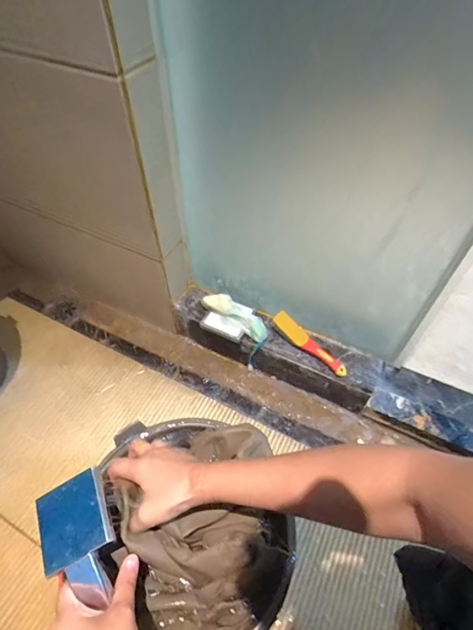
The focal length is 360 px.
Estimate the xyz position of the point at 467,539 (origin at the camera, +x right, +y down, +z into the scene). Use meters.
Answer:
(0.159, 0.155, 0.250)

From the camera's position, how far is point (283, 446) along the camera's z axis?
2.202 ft

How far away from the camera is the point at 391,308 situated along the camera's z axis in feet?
1.892

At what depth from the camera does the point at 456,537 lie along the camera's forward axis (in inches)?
10.24

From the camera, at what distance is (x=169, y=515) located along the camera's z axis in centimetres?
38.6

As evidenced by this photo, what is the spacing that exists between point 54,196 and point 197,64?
15.01 inches

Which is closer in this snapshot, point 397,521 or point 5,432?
point 397,521

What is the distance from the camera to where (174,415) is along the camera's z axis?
2.321ft

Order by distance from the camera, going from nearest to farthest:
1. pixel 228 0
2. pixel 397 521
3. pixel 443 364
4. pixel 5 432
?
pixel 397 521, pixel 228 0, pixel 5 432, pixel 443 364

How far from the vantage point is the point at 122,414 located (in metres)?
0.707

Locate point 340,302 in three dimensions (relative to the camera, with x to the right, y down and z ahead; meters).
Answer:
(0.181, -0.022, 0.629)

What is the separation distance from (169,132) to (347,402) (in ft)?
1.848

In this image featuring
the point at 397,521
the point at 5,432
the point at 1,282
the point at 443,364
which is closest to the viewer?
the point at 397,521

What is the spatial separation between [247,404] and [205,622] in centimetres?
37.8

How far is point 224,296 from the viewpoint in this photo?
28.51 inches

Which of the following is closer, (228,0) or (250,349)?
(228,0)

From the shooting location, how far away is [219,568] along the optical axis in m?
0.383

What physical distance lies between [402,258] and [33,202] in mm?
696

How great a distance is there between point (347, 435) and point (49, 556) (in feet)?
1.679

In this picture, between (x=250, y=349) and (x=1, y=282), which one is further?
(x=1, y=282)

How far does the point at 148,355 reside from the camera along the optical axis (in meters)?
0.803

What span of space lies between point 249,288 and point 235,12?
1.364 ft

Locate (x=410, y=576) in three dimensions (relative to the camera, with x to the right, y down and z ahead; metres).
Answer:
(0.179, 0.270, 0.374)
